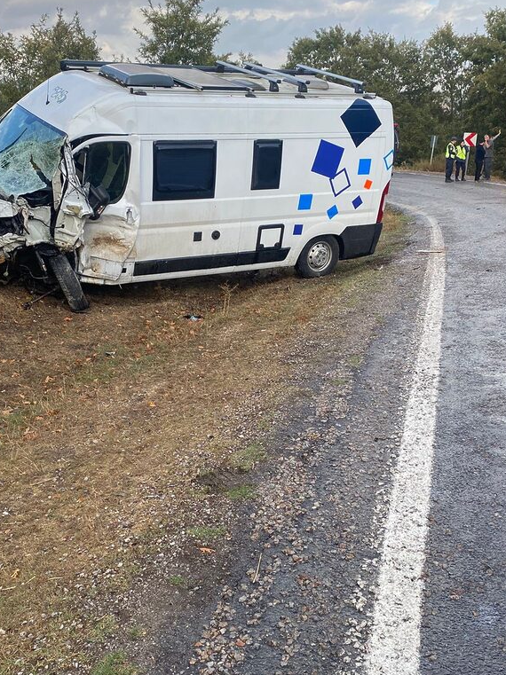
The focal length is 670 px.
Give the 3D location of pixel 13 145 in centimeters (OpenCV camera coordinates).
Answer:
(-319, -256, 895)

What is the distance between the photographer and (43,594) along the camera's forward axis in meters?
3.32

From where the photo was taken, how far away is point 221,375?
21.5 feet

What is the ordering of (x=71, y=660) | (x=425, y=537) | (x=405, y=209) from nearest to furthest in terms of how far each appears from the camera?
1. (x=71, y=660)
2. (x=425, y=537)
3. (x=405, y=209)

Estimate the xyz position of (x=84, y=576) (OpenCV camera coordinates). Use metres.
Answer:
(-0.88, 1.26, 3.44)

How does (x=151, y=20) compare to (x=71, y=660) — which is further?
(x=151, y=20)

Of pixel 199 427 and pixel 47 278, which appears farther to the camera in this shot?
pixel 47 278

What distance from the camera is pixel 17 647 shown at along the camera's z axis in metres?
2.97

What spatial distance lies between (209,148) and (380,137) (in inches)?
124

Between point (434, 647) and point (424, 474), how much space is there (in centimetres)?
150

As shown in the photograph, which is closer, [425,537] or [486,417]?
[425,537]

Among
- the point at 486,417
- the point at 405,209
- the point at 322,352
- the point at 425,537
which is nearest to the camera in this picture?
the point at 425,537

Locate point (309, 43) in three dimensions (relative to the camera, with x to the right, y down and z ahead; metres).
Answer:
(4.57, -23.93, 56.04)

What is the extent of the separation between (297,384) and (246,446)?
4.29ft

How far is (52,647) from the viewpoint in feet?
9.70

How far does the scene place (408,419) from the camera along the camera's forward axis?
201 inches

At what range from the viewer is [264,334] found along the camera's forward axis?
7.89m

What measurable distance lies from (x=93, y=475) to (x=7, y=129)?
6.46 m

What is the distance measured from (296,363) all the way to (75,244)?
140 inches

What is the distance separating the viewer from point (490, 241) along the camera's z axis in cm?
1234

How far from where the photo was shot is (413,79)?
5126 cm

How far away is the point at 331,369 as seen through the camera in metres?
6.27

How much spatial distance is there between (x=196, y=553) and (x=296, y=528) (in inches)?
23.4
